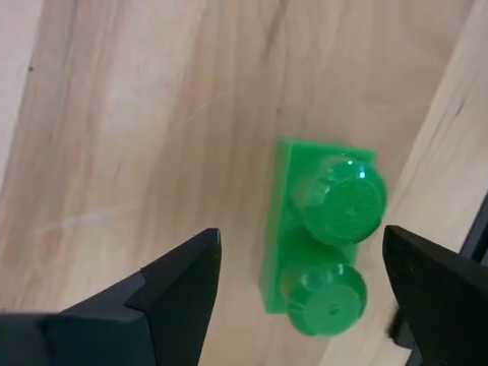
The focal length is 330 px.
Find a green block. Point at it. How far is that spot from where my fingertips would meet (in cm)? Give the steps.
Where the fingertips would meet: pixel (301, 243), depth ≈ 11.0 cm
Green block: pixel (327, 201), depth ≈ 9.4 cm
Forward = object depth − fingertip depth = 9.4 − 11.0 = -1.6 cm
Right of the fingertips ≈ 0.6 cm
Down from the fingertips ≈ -1.5 cm
Total distance = √(forward² + right² + down²) = √((-1.6)² + 0.6² + (-1.5)²) = 2.3 cm
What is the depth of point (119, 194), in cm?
12.1
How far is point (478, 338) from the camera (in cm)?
6.3
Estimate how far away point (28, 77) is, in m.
0.108
